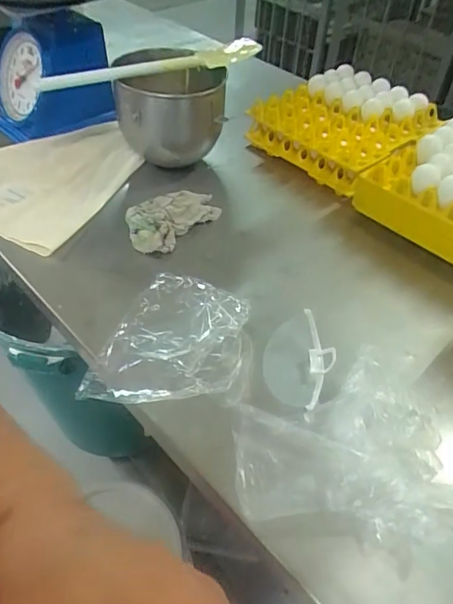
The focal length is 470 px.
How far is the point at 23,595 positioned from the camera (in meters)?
0.162

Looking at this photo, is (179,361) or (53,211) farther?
(53,211)

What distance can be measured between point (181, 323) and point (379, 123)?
2.079ft

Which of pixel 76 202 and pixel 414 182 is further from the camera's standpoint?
pixel 76 202

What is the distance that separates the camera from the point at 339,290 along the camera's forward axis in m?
0.740

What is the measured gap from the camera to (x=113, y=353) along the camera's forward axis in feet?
2.033

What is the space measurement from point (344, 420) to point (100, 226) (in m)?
0.539

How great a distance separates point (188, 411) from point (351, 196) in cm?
53.5

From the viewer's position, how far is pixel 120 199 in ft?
2.892

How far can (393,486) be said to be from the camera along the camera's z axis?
1.587 feet

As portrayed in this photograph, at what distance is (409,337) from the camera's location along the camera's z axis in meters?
0.671

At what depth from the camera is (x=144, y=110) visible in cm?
80.3

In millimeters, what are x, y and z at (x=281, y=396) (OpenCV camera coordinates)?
(68, 117, 586)

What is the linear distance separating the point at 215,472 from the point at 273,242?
43.4 centimetres

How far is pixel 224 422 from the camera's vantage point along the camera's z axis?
51.9 centimetres

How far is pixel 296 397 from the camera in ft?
1.900

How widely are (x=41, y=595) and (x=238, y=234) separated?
0.720 metres

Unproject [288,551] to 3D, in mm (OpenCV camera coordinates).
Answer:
(63, 252, 479)

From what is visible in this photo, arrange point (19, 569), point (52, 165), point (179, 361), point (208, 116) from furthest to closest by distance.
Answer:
point (52, 165) > point (208, 116) > point (179, 361) > point (19, 569)

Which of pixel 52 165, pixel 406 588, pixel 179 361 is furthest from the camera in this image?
pixel 52 165

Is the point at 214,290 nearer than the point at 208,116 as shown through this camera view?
Yes

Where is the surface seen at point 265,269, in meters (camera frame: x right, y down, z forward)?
(0.063, -0.052, 0.766)

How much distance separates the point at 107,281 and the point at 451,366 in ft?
1.662
